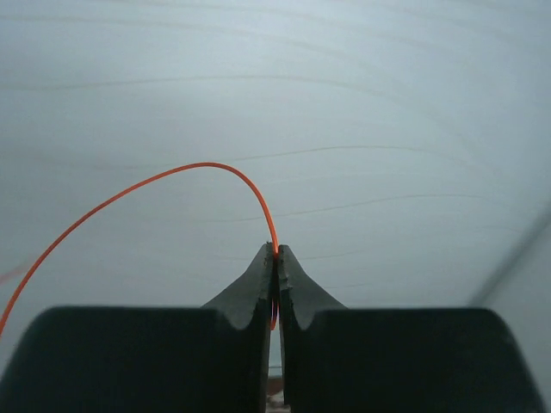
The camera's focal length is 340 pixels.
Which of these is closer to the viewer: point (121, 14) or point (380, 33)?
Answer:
point (121, 14)
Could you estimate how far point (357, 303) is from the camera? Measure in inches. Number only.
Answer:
30.5
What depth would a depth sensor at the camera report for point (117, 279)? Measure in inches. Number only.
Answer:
21.4
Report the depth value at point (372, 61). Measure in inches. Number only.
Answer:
18.2
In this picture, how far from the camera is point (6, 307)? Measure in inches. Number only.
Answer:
20.2
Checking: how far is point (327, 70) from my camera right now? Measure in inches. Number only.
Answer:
17.7
